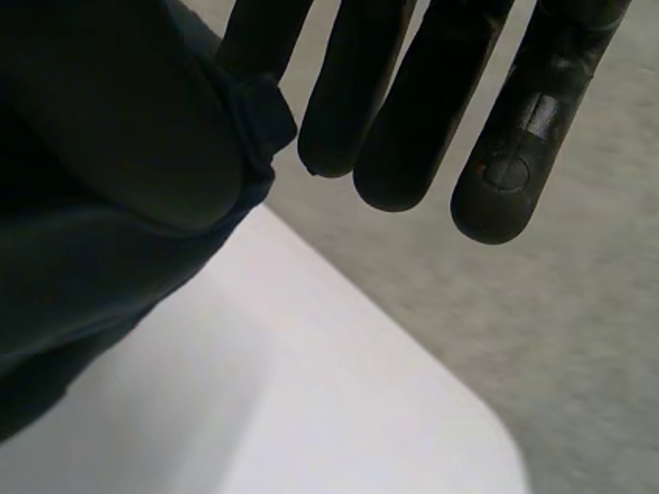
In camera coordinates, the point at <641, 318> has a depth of 54.4 cm.
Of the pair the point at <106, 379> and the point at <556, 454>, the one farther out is the point at <556, 454>.
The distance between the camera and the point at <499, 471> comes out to 50.2 cm.
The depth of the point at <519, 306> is 55.7 cm.
